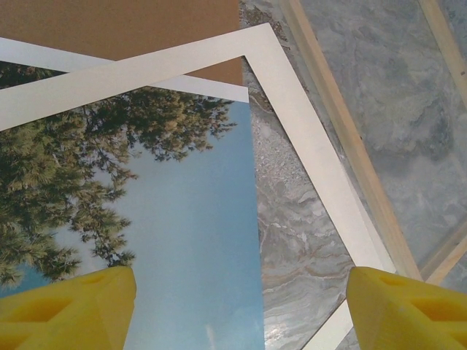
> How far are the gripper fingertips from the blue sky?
131 millimetres.
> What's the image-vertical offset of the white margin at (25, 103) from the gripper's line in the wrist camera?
Up by 34 millimetres.
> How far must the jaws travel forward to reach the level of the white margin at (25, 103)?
116 millimetres.
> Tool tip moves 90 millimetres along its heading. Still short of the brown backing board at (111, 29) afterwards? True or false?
True.
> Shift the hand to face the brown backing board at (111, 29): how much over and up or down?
Left by 102 millimetres and up by 79 millimetres.
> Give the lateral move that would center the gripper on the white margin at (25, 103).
Left by 141 millimetres.
